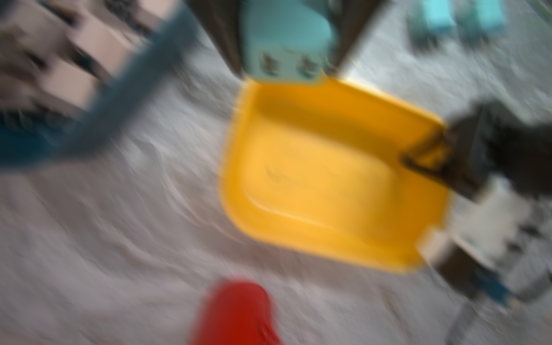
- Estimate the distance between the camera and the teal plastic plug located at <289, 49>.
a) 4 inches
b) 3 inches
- b)
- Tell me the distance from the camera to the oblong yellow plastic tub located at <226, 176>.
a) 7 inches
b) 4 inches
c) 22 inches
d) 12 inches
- a)
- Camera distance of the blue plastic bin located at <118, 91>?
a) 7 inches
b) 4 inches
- a)
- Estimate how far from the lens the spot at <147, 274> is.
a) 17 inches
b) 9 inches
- b)
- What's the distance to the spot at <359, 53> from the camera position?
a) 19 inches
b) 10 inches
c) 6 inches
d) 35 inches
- b)
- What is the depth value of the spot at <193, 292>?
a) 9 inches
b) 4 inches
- a)
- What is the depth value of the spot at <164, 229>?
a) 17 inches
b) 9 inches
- b)
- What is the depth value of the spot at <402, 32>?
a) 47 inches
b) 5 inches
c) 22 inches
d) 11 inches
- d)
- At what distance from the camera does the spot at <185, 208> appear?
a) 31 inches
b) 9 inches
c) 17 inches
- b)
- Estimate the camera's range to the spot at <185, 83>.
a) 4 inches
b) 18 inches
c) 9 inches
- c)
